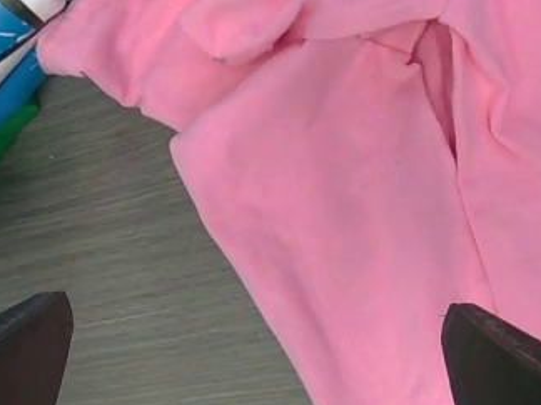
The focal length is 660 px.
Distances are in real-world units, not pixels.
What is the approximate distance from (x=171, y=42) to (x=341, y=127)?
10.3 cm

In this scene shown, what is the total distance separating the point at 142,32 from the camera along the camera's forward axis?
35.5 cm

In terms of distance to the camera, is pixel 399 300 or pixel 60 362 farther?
pixel 399 300

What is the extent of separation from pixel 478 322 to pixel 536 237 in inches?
7.53

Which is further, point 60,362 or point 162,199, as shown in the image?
point 162,199

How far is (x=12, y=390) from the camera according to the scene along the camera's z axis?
115 mm

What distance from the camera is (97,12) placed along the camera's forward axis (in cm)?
36.4

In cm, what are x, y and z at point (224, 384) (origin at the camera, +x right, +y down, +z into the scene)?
(-2.5, 10.1, 35.6)

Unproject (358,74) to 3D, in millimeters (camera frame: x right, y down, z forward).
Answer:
(43, -63, 327)

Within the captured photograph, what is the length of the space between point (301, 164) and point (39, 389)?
0.678 feet

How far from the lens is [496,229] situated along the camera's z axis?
1.001 feet

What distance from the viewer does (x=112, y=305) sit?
1.253ft

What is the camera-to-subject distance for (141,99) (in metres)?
0.359

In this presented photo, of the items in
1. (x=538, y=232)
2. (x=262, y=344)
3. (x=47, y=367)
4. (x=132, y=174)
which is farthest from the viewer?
(x=132, y=174)

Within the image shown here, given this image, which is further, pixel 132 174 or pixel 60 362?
pixel 132 174

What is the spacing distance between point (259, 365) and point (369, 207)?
0.106 metres

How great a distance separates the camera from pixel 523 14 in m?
0.299

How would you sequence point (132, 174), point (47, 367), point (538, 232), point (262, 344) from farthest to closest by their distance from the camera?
point (132, 174) → point (262, 344) → point (538, 232) → point (47, 367)

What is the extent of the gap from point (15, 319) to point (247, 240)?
217 millimetres

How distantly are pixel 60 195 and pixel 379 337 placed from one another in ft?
0.683

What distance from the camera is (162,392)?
37.0 centimetres

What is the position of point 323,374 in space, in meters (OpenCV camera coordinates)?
(0.026, 0.087, 0.325)

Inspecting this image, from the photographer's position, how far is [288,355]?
335mm
